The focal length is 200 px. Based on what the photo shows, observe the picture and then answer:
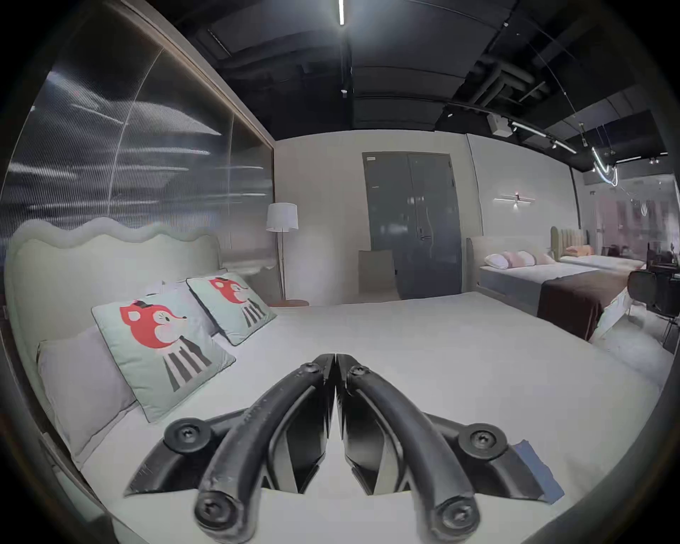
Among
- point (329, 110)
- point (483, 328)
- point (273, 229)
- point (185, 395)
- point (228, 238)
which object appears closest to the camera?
point (185, 395)

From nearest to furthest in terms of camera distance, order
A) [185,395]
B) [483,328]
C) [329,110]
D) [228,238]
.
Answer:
[185,395] < [483,328] < [228,238] < [329,110]

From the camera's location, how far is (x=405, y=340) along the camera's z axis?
0.758 metres

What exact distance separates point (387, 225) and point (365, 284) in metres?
1.191

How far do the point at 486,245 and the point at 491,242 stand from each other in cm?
10.5

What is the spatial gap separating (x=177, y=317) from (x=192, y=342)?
0.115 m

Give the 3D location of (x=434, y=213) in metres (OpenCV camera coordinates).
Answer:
(1.415, -0.882, 2.750)

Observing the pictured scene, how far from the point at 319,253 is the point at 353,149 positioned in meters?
1.681

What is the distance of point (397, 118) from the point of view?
235.2cm

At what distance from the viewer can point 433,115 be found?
214.7 centimetres

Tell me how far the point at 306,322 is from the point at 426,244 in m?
2.379

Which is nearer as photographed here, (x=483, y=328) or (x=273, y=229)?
(x=483, y=328)

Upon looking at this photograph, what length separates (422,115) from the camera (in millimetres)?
2209

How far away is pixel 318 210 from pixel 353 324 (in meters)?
2.181

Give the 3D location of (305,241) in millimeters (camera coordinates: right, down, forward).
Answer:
(-508, -438, 2843)

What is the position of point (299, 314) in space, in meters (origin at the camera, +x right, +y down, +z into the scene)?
(-0.262, 0.266, 1.228)

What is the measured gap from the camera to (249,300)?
40.68 inches

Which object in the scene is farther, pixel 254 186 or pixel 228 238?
pixel 254 186

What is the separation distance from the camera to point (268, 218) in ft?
6.928

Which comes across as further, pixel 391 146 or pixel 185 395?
pixel 391 146

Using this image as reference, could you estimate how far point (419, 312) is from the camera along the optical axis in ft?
3.484

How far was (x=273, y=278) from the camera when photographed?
261.2 cm

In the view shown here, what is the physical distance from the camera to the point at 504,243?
249.1cm
